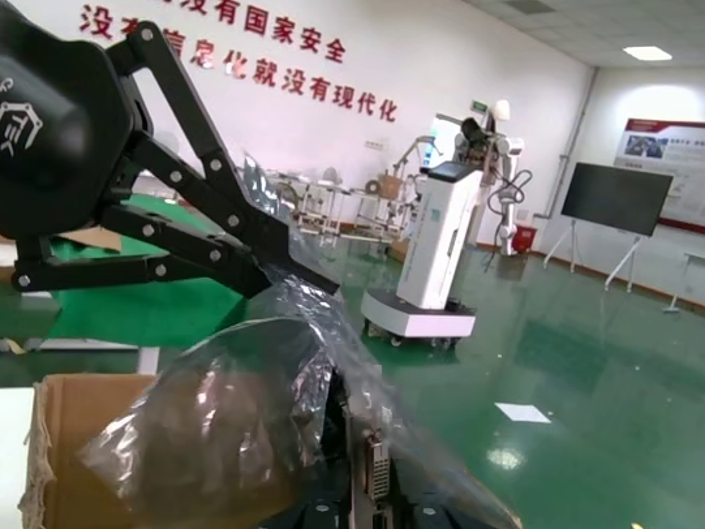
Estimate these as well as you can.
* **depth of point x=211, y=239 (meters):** 0.21
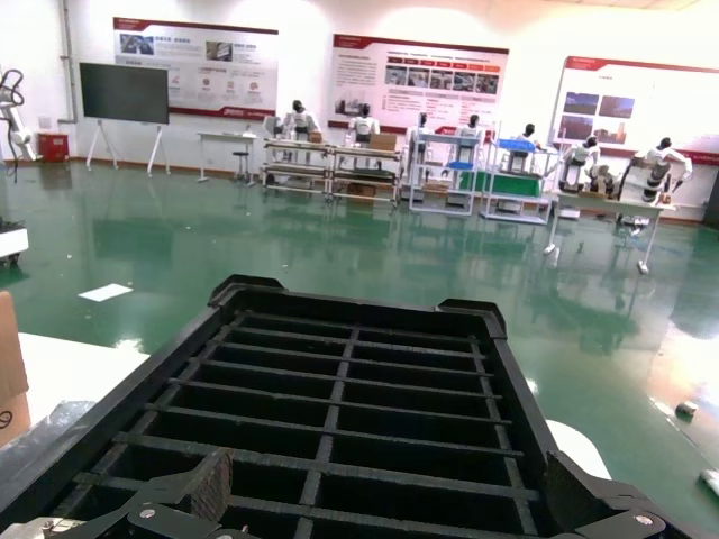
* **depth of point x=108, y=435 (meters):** 0.31
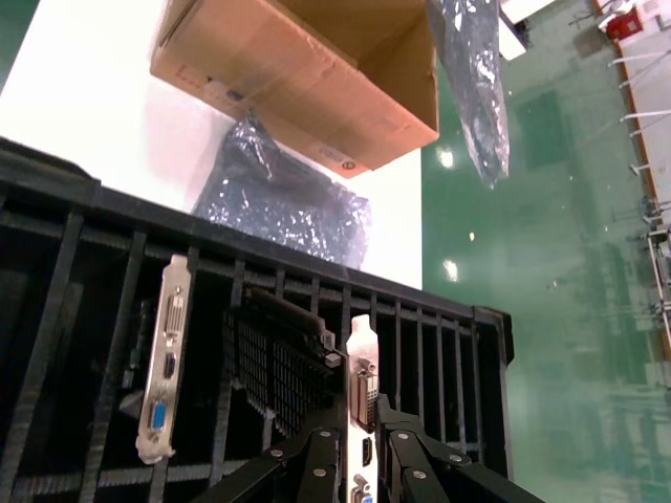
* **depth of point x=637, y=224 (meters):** 5.48
